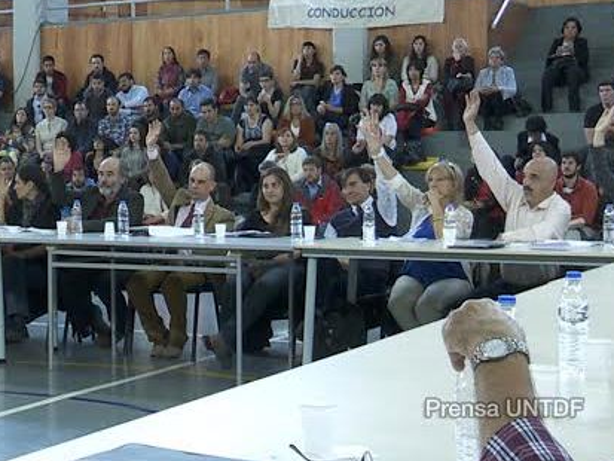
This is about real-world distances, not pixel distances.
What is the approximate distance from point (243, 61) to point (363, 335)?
21.8 ft

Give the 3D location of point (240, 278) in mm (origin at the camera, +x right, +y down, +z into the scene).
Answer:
(-332, 240, 6170)

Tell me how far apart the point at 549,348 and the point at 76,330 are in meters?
5.05

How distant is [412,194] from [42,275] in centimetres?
222

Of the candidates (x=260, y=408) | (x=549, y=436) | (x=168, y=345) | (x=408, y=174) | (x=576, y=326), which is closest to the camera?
(x=549, y=436)

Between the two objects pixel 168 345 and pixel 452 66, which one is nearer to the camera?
pixel 168 345

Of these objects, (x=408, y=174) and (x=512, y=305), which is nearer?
(x=512, y=305)

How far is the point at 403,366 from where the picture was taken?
266cm

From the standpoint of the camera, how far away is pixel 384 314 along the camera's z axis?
6.51m

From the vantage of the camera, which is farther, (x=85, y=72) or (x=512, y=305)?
(x=85, y=72)

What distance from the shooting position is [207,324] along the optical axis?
702cm

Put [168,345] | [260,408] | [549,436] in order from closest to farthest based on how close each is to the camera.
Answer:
[549,436] → [260,408] → [168,345]

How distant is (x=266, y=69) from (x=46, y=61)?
9.02ft

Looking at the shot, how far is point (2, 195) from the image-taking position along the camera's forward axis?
808 centimetres

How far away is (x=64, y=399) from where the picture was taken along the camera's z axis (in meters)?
5.74

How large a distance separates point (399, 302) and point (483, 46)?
5.35 m

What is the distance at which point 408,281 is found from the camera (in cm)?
621

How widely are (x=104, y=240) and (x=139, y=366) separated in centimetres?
70

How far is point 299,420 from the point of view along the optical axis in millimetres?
2154

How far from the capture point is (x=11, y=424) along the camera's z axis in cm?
520

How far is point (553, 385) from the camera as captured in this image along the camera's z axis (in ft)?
7.90

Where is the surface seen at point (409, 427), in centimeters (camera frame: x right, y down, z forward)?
(17, 33, 212)

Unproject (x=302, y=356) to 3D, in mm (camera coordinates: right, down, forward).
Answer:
(-24, 659, 6540)
